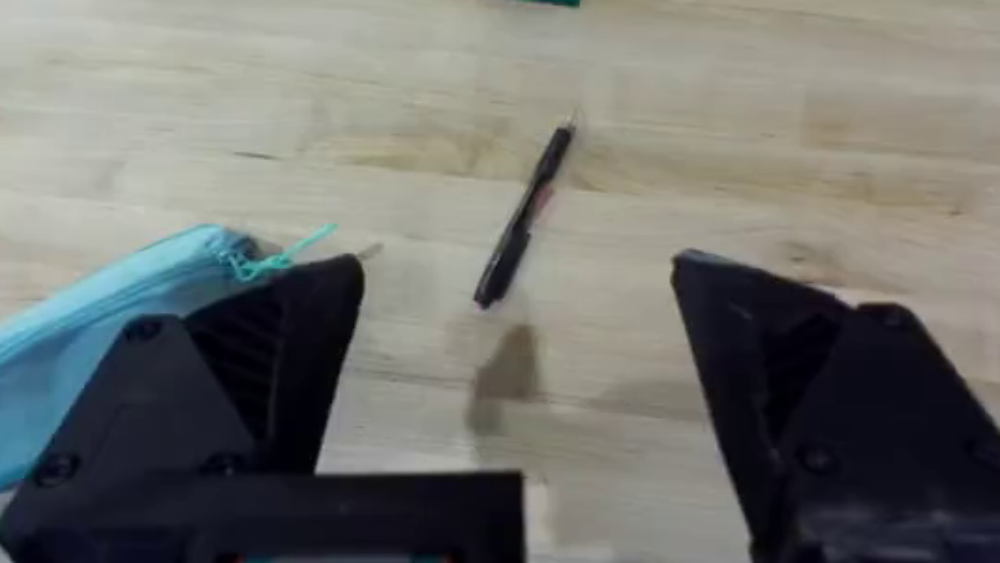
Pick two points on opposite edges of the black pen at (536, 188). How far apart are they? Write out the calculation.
Real span ≈ 13.3 cm
Edge pixels: (484, 306), (567, 121)
Apparent span = √((567 - 484)² + (306 - 121)²) = 203 px
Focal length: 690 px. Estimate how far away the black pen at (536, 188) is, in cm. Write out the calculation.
Distance = focal length · real span / apparent span = 690 · 13.3 / 203 = 45.2 cm
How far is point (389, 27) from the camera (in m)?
0.49
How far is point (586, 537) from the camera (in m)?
0.39
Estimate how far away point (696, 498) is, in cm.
39.5
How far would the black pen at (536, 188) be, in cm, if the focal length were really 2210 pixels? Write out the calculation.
Distance = focal length · real span / apparent span = 2210 · 13.3 / 203 = 144.8 cm
